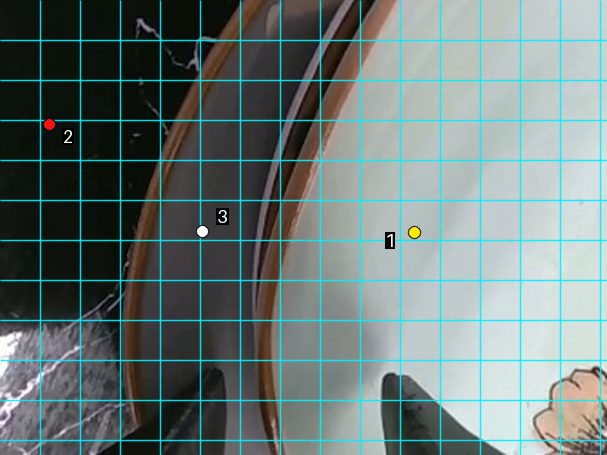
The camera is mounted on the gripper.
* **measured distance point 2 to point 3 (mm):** 45
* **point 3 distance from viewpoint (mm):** 126
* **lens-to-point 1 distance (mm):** 137
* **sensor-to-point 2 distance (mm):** 147
